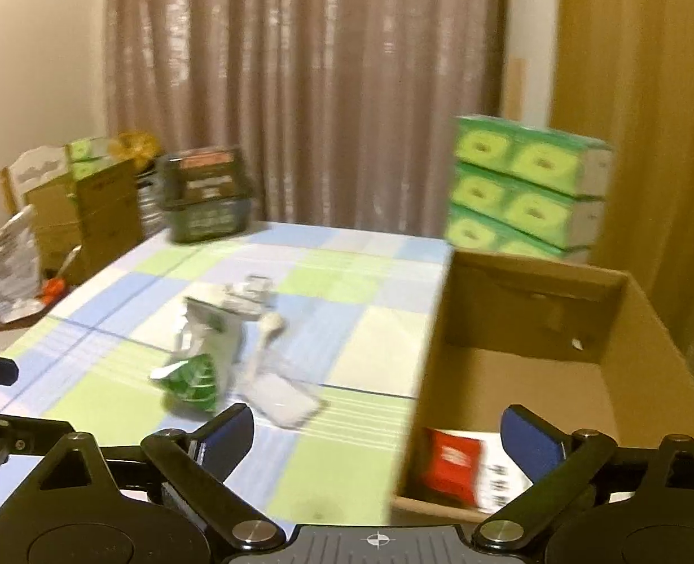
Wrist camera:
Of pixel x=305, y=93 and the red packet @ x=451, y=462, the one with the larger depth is pixel x=305, y=93.
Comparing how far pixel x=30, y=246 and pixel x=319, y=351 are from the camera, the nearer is pixel x=319, y=351.
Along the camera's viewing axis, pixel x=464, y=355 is 480 mm out.
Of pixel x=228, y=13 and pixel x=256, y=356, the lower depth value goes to pixel x=256, y=356.
